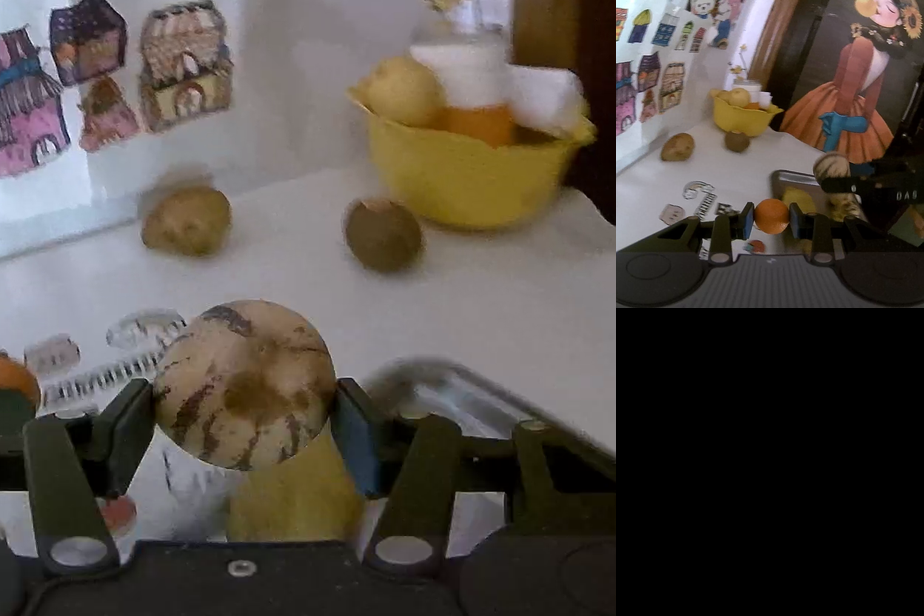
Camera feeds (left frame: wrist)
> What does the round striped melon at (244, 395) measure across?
4.2 centimetres
